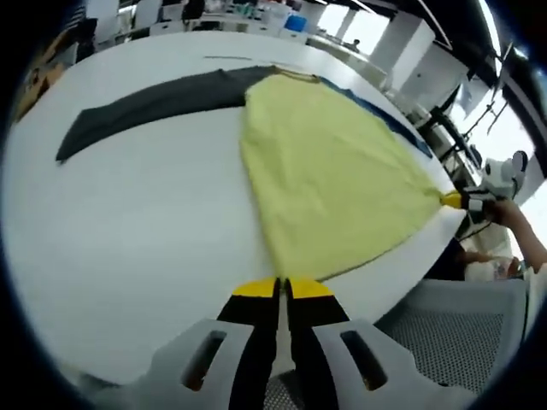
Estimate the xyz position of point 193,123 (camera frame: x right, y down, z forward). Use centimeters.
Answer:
(-10.7, -9.6, 18.9)

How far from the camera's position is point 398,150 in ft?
1.03

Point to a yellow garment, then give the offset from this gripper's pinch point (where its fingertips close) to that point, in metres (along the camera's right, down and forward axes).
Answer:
(329, 171), offset (0.058, -0.085, 0.077)

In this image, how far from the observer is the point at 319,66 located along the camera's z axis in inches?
19.90

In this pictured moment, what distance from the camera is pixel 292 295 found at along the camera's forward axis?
3.52 inches

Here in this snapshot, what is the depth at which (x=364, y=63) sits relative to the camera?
6.783 ft

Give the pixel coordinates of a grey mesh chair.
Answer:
(466, 329)

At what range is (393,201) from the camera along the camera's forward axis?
0.704 ft

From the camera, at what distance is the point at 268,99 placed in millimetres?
249

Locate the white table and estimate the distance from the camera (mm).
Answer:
(145, 248), 110 mm

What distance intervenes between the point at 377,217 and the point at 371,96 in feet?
1.78

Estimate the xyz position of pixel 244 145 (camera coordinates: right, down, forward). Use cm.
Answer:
(-3.9, -6.1, 18.9)

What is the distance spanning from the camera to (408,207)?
0.22 m

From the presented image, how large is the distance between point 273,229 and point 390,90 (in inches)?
157.11

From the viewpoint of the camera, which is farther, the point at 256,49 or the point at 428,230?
the point at 256,49

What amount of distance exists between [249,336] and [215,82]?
1.061 ft

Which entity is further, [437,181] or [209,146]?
[437,181]

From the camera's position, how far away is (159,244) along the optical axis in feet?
0.38

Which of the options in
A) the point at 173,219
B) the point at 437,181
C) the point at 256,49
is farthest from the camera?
the point at 256,49

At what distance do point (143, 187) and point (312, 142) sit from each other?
0.20 m
